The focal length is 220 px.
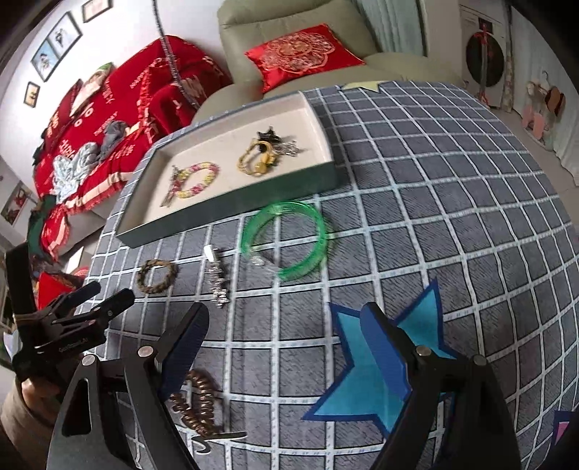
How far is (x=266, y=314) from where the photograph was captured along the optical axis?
0.168 meters

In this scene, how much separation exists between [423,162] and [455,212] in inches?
2.81

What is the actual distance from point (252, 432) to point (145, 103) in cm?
123.4

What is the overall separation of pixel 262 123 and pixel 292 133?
7.7 cm

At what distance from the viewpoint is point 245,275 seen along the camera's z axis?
191mm

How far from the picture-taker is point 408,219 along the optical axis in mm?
171

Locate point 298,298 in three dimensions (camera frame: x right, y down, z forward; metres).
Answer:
(0.011, 0.039, 0.167)

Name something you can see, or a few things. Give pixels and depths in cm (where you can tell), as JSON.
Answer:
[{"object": "silver hair clip", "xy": [216, 280], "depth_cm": 19.4}, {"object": "pink-and-yellow bead bracelet", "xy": [197, 179]}, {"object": "shallow tray", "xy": [231, 213], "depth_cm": 22.8}, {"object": "brown bead bracelet", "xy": [197, 401]}, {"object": "green bangle", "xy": [287, 240]}, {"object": "braided tan bracelet", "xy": [157, 276]}]

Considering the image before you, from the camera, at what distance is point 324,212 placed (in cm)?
20.1

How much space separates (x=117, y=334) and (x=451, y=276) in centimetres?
35.1

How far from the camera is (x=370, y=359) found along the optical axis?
0.423 ft

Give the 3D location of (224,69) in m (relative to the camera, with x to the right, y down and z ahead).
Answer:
(-0.420, -1.256, 1.163)

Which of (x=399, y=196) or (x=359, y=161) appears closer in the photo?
(x=399, y=196)

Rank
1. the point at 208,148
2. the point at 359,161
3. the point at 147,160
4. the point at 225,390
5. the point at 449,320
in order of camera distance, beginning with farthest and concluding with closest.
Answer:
the point at 147,160
the point at 208,148
the point at 359,161
the point at 225,390
the point at 449,320

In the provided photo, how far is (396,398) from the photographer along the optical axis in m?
0.109

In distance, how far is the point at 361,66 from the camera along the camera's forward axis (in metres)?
0.574

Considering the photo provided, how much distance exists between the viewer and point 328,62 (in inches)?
23.98

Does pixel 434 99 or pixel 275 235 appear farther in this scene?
pixel 434 99
